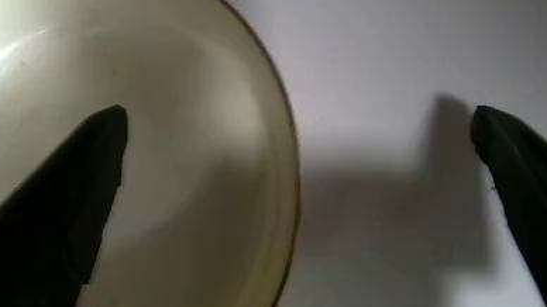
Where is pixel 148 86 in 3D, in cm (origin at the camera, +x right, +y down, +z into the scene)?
(-4.7, -2.6, 17.5)

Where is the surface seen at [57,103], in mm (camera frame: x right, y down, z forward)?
(-85, -20, 182)

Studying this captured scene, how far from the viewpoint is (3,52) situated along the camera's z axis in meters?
0.182

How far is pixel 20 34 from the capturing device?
0.181m

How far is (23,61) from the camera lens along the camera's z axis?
183 mm

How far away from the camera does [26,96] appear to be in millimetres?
183

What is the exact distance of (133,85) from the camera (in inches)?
6.97

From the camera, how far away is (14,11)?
175mm

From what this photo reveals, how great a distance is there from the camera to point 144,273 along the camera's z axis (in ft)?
0.523

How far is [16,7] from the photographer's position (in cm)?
17.4
